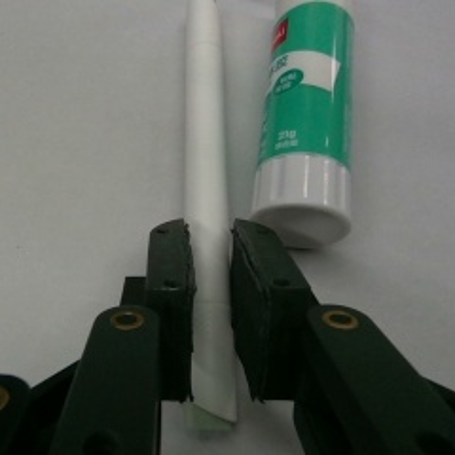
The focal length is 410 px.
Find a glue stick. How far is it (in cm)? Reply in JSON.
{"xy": [300, 198], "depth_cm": 9.7}
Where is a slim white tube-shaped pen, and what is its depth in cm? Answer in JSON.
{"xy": [211, 361], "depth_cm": 8.1}
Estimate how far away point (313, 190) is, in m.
0.098
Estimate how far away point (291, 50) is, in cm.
12.0
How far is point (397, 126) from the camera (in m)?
0.132
